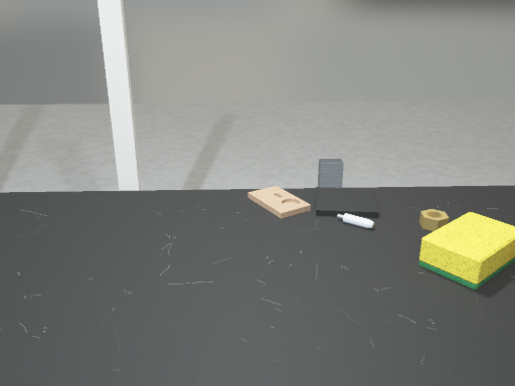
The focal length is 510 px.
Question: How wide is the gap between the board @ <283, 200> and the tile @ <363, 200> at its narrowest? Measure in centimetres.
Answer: 0.7

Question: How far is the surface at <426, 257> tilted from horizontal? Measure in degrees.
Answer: 89

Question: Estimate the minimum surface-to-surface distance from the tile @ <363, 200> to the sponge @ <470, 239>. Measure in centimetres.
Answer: 10.7

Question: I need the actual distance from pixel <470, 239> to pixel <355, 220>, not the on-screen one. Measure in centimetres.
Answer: 15.5

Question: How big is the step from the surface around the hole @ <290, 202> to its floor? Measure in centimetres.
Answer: 0.5

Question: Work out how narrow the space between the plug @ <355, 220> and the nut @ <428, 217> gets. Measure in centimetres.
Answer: 6.4

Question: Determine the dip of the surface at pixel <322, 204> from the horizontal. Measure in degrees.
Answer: 0

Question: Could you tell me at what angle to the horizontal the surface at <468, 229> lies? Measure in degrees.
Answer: 0

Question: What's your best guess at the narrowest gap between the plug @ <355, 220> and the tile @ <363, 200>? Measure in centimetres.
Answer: 0.9

